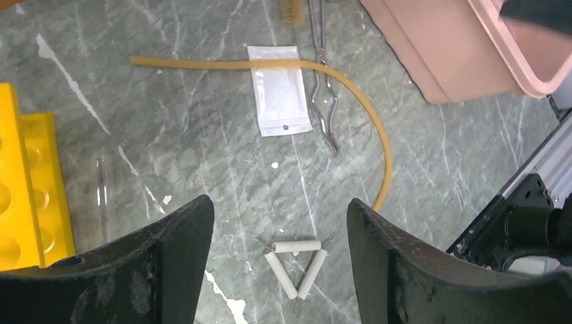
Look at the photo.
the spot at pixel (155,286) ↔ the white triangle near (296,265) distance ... 0.28 m
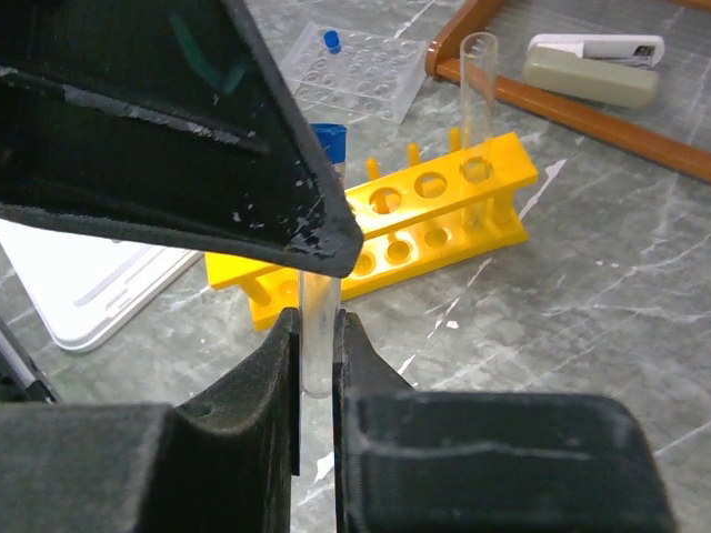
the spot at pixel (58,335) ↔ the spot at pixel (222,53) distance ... 0.42 m
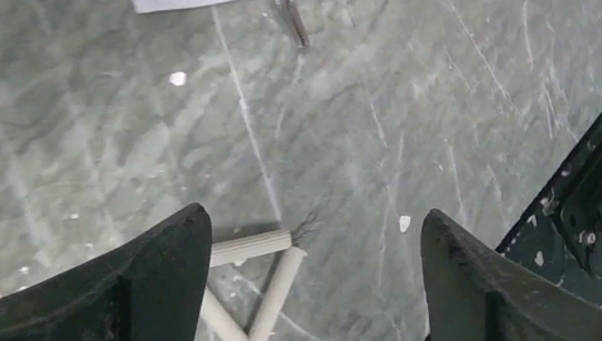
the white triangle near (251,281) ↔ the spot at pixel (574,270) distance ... 0.27 m
